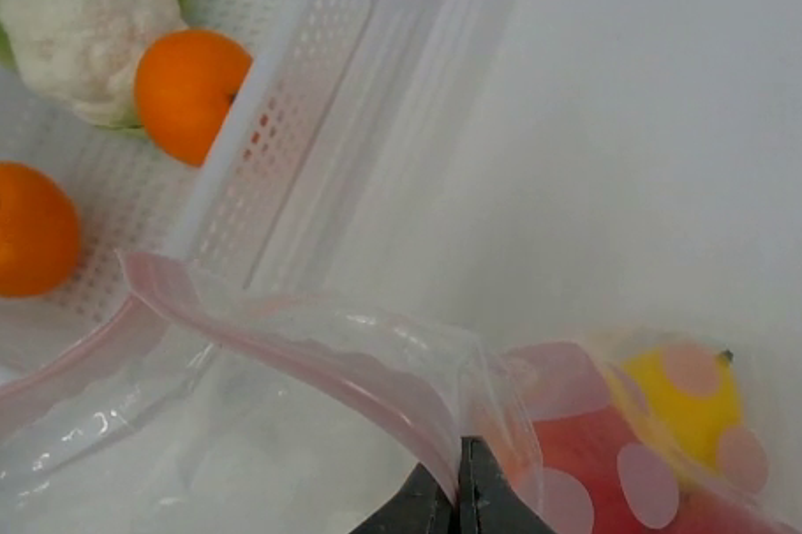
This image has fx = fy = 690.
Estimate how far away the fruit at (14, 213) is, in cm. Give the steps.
Physical span ≈ 8.1 cm
Endpoints: (14, 163), (14, 296)
Apparent span = 296 − 163 = 133 px
Depth = focal length × physical span / apparent span = 690 × 8.1 / 133 = 42.0 cm
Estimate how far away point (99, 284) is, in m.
0.452
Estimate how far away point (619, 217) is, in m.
0.373
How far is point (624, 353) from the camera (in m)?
0.354
